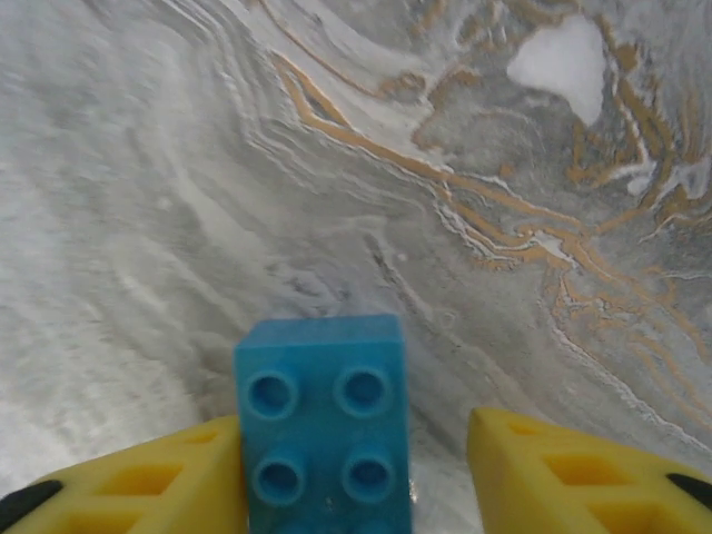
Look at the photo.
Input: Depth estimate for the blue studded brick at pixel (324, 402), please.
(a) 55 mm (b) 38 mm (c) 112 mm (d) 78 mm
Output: (d)
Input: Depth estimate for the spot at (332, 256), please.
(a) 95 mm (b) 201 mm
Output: (a)
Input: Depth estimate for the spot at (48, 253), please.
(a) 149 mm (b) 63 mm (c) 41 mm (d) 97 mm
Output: (d)
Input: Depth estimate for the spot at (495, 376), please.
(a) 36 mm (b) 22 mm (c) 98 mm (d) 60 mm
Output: (c)
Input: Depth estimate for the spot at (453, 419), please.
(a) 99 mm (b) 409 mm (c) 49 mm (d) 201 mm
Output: (a)
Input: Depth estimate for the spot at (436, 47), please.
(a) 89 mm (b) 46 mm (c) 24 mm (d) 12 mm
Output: (a)
